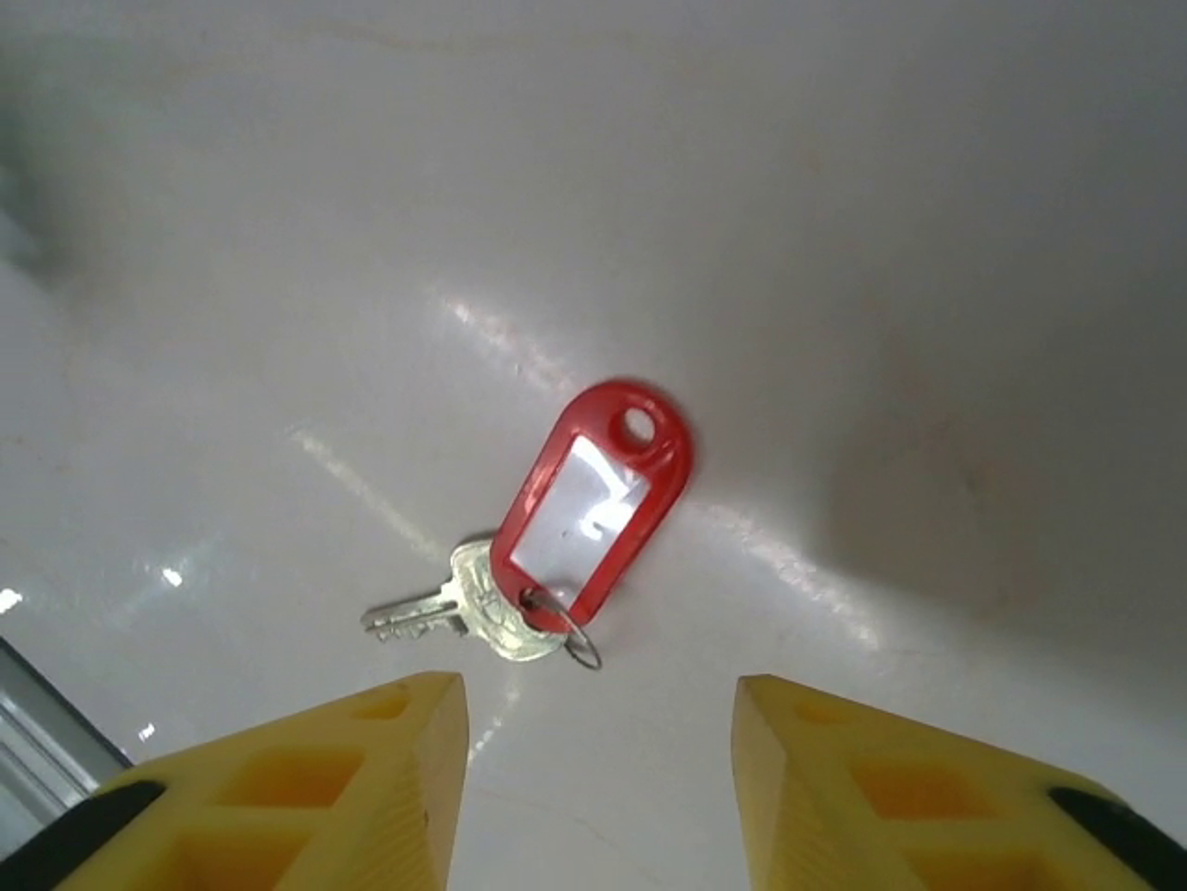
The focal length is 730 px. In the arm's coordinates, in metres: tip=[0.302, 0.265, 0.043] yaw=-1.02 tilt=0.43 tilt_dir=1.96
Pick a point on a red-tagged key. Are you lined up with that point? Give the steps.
Red-tagged key: pixel (590, 505)
Going straight down, the gripper lands at: (675, 588)
Gap right in the image ≈ -0.014 m
Gap up in the image ≈ 0.013 m
Image right, in the arm's axes = (cos(yaw), sin(yaw)) = (cos(-1.02), sin(-1.02)) = (0.523, -0.852)
Image up, in the arm's axes = (-sin(yaw), cos(yaw)) = (0.852, 0.523)
Move = gap right × image right + gap up × image up = -0.014 × (0.523, -0.852) + 0.013 × (0.852, 0.523) = (0.004, 0.019) m
New position = tip + move = (0.302, 0.265) + (0.004, 0.019) = (0.306, 0.284) m
Length of the move = √(0.004² + 0.019²) = 0.019 m
Lined up (within 0.02 m)? 0.019 < 0.02, so yes
